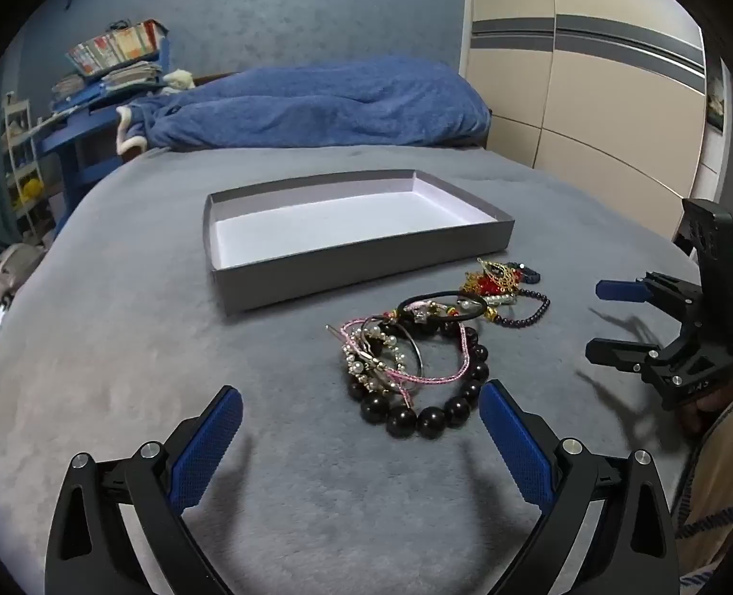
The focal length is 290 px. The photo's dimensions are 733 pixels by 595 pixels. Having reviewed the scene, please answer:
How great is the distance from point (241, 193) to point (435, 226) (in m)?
0.230

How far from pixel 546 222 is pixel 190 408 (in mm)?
514

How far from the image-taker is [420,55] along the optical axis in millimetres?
1455

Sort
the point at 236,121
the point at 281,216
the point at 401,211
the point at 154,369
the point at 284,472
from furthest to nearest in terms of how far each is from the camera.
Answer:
1. the point at 236,121
2. the point at 401,211
3. the point at 281,216
4. the point at 154,369
5. the point at 284,472

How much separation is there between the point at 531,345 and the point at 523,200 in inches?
16.75

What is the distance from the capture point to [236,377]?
149mm

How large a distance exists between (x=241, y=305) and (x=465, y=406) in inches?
5.94

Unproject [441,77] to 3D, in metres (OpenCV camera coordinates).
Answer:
(0.306, -0.888, 0.911)

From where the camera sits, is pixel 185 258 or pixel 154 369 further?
pixel 185 258

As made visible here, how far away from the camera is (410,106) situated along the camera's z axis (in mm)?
903

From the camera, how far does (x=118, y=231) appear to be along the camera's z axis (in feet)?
0.947

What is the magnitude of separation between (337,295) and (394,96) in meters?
1.046

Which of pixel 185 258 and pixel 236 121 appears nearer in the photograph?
pixel 185 258

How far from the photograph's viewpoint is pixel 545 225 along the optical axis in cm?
40.0

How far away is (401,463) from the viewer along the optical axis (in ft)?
0.386

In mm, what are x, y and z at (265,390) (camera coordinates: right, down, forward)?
(-54, 49, 145)

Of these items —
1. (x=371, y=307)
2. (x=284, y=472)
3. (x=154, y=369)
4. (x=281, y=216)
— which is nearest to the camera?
(x=284, y=472)

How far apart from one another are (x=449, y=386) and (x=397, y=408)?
0.040 m

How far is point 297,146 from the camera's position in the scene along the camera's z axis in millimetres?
858

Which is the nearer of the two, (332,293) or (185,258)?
(332,293)

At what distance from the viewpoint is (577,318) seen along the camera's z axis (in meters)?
0.212

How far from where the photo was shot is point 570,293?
244mm

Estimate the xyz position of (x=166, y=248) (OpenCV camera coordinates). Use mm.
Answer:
(-213, -54, 258)
